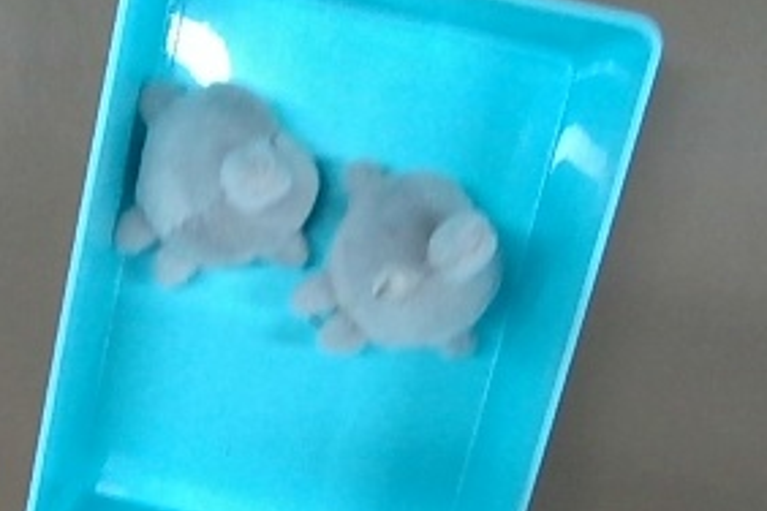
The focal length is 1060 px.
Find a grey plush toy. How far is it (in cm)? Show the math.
Location: (229, 180)
Edge pixels: (217, 85), (217, 265)
Span in pixels = 265 − 85 = 180 px
Physical span ≈ 8.9 cm
Distance from the camera = focal length × physical span ÷ span in pixels = 1060 × 8.9 ÷ 180 = 52.4 cm
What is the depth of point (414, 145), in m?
0.58
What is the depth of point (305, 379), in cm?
61.0
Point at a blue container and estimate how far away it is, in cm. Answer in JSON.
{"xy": [229, 466], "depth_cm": 62.2}
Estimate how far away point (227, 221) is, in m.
0.52
